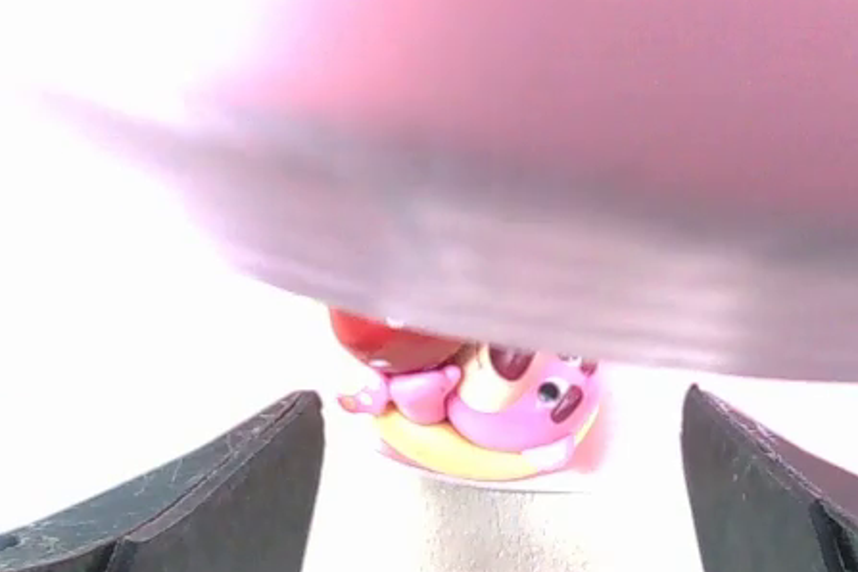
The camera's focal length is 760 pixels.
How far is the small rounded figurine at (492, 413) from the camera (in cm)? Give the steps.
Actual size ≈ 4.7 cm
Endpoints: (363, 388), (589, 432)
Size in the image = √((589 − 363)² + (432 − 388)²) = 230 px
Depth = focal length × actual size / size in the image = 760 × 4.7 / 230 = 15.5 cm
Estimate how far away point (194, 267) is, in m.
0.21
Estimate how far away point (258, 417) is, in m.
0.13
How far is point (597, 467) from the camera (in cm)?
18.1
